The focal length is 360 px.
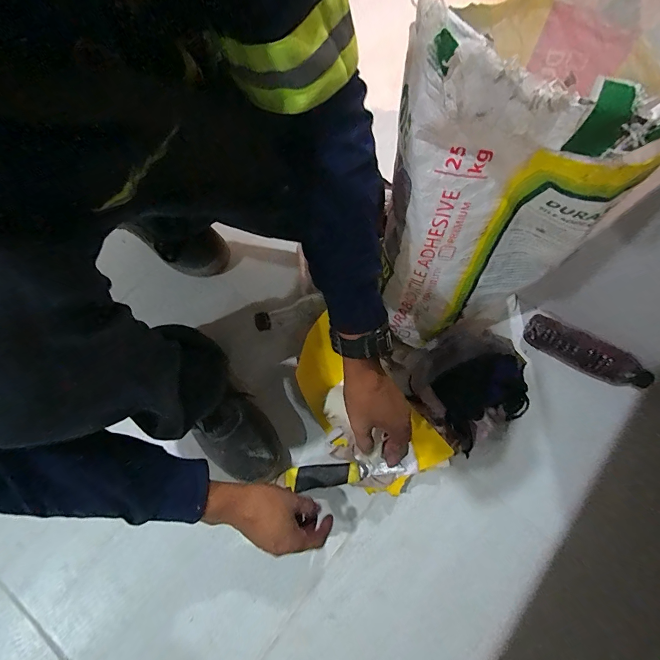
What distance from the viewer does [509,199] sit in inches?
15.64

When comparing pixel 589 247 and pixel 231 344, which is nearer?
pixel 589 247

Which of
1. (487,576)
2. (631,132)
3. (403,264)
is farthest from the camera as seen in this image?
(487,576)

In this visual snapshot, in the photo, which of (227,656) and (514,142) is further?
(227,656)

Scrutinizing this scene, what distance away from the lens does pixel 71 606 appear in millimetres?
567

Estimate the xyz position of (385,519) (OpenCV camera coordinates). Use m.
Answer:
(0.093, 0.315, 0.599)

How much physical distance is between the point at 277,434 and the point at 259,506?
8.19 inches

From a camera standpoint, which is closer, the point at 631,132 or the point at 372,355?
the point at 631,132

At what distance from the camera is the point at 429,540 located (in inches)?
23.29

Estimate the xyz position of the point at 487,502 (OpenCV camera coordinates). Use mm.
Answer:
(265, 290, 606)

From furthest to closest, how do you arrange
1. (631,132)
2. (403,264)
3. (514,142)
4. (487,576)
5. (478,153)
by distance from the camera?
(487,576) → (403,264) → (478,153) → (514,142) → (631,132)

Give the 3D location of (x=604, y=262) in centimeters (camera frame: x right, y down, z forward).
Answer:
(39.4, -9.8, 51.8)

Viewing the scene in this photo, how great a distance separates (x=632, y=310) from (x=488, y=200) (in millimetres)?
403

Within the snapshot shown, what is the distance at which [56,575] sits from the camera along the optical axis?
1.903 feet

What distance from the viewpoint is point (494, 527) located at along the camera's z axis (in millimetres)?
594

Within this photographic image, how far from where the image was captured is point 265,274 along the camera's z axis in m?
0.747

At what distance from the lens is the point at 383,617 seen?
0.561 meters

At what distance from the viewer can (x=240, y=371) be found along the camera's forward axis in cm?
66.5

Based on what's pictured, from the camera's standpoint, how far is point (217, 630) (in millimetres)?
557

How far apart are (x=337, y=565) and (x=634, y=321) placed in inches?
25.29

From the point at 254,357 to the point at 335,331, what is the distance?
306 mm

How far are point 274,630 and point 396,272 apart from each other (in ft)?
1.905
